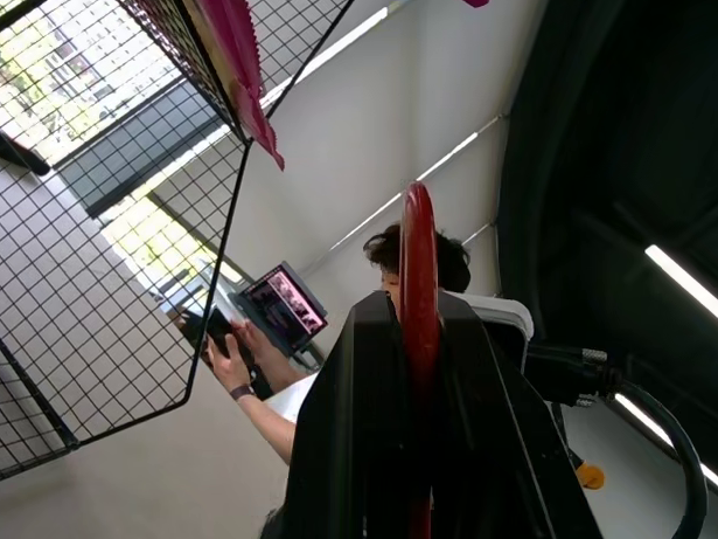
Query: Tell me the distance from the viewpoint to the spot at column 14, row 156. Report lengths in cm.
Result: 53.4 cm
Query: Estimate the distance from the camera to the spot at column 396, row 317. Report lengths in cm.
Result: 7.9 cm
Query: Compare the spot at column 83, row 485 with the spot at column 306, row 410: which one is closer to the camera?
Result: the spot at column 306, row 410
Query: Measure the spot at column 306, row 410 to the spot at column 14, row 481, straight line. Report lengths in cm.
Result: 24.1 cm
